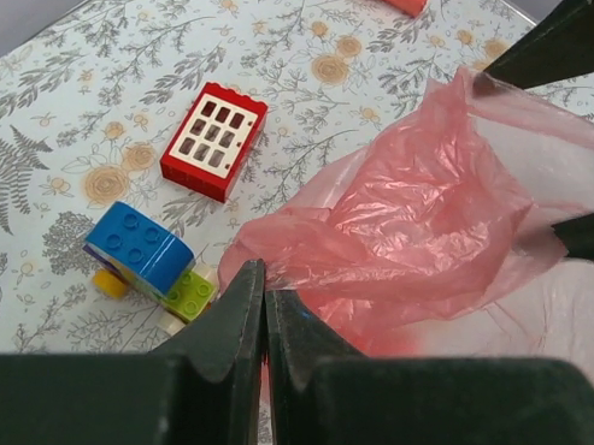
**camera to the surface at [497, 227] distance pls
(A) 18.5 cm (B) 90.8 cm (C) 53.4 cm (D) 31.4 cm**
A

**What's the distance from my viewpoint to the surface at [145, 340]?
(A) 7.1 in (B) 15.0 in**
B

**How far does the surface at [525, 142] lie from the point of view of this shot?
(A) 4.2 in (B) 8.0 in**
B

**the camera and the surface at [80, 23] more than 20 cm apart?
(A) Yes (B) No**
A

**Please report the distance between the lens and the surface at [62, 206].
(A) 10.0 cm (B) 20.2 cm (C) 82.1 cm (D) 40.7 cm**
D

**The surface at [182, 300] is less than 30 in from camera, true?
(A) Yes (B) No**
A

